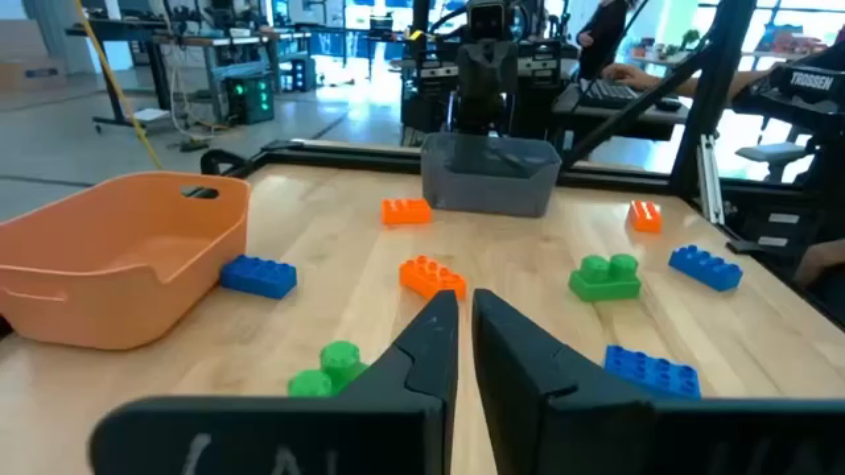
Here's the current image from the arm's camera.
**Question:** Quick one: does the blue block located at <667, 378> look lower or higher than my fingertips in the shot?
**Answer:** lower

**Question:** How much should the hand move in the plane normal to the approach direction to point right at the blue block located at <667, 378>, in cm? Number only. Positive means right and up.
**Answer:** (16.3, -14.1)

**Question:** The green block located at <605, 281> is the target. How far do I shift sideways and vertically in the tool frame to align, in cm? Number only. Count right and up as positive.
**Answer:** (16.6, -12.6)

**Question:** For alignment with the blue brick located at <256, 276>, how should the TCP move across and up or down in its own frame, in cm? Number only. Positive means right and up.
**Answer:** (-17.0, -11.1)

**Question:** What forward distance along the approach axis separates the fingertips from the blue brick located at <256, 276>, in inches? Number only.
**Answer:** 10.5

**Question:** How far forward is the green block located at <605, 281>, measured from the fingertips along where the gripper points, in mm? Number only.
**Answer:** 288

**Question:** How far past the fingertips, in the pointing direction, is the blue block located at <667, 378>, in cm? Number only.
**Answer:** 15.9

